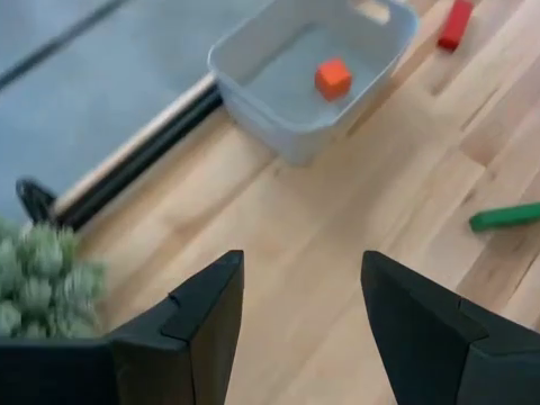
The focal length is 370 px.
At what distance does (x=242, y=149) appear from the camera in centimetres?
40.1

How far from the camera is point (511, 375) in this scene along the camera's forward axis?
0.050 m

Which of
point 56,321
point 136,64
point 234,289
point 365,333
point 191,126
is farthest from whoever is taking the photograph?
point 136,64

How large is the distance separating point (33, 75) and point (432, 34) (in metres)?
1.709

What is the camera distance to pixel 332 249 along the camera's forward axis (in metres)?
0.356

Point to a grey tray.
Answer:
(286, 113)

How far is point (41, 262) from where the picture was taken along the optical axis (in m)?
0.240

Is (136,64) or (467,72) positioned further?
(136,64)

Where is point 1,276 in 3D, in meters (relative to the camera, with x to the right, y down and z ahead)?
(-0.164, 0.045, 0.223)

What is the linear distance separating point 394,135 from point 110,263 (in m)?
0.327

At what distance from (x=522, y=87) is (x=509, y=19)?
0.111 m

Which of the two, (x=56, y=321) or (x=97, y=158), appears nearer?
(x=56, y=321)

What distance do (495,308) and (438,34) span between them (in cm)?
34.1

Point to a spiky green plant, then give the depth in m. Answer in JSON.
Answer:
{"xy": [3, 276], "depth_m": 0.223}

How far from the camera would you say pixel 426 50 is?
17.84 inches

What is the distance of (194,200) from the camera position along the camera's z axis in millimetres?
379

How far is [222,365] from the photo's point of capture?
0.078 meters

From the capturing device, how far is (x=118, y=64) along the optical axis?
62.97 inches

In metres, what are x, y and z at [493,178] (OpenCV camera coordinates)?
(0.238, -0.026, 0.383)
